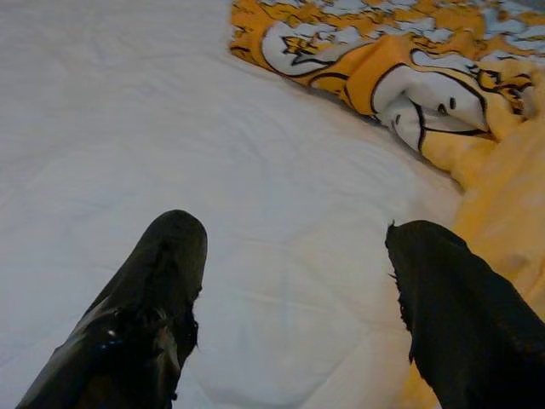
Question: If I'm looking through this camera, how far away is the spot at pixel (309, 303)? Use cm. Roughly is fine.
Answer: Roughly 25 cm.

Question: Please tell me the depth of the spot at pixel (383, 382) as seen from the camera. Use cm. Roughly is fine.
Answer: I'd say 21 cm.

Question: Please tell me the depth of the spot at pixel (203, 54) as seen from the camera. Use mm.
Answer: Close to 637 mm.

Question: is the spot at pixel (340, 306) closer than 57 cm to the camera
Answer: Yes.

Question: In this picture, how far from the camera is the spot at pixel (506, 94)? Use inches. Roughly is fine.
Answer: It's 16 in away.

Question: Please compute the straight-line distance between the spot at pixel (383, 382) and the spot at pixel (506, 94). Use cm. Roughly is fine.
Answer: Around 37 cm.

